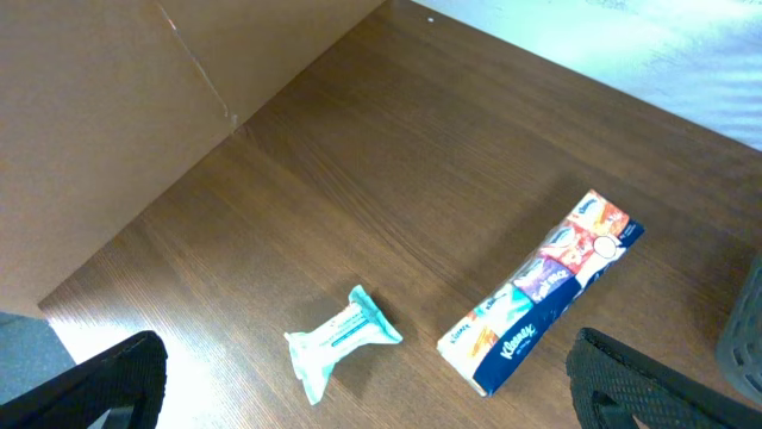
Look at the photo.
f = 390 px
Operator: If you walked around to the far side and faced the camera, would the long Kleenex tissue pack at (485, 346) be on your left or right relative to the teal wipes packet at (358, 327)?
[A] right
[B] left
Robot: [B]
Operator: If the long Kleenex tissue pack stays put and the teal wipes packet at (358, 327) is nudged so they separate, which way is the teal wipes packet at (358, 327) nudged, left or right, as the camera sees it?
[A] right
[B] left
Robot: [B]
